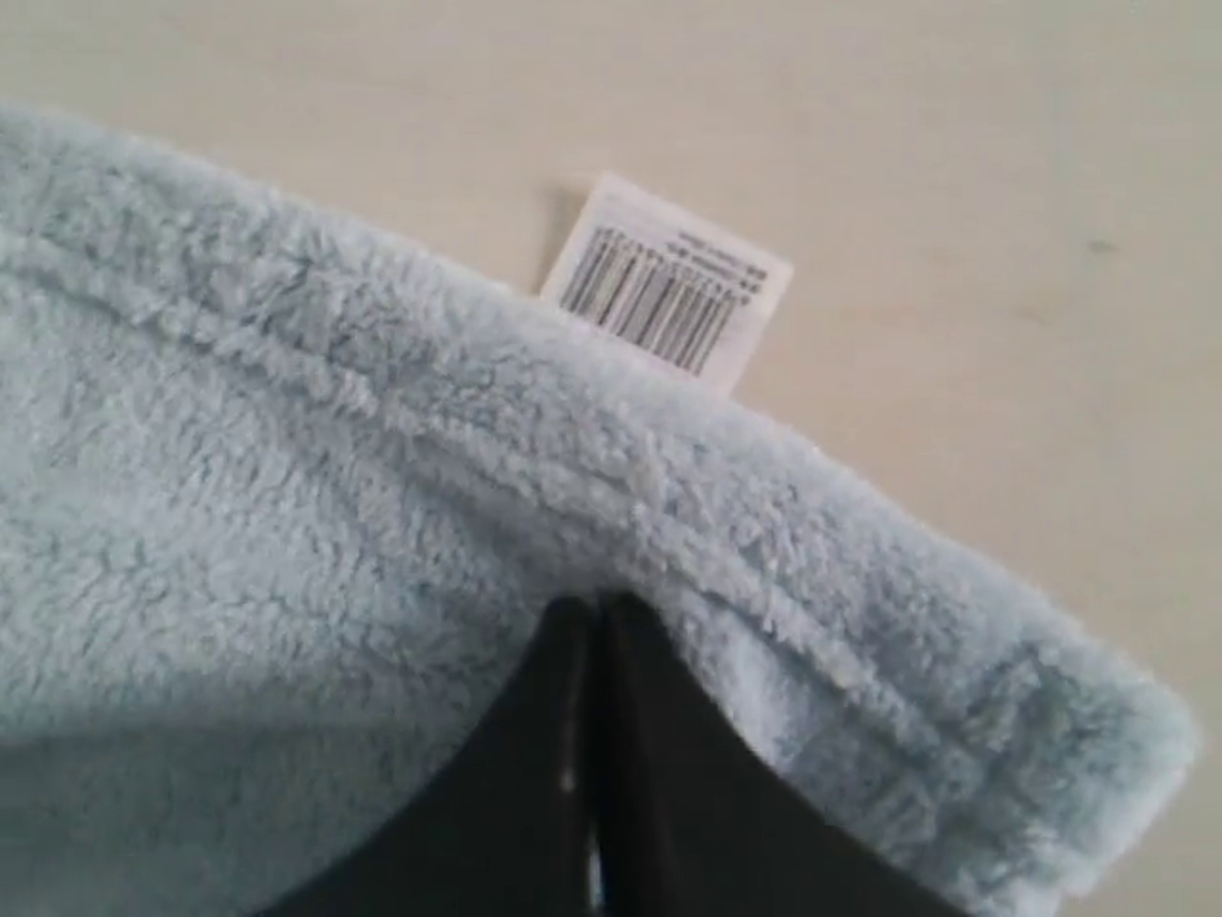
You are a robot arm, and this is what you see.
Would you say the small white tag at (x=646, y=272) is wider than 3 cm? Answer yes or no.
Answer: no
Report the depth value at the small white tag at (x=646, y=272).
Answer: Estimated at 12.3 cm.
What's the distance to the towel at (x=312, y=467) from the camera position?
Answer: Roughly 11.7 cm from the viewpoint.
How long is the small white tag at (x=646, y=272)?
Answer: 2.8 cm, roughly.
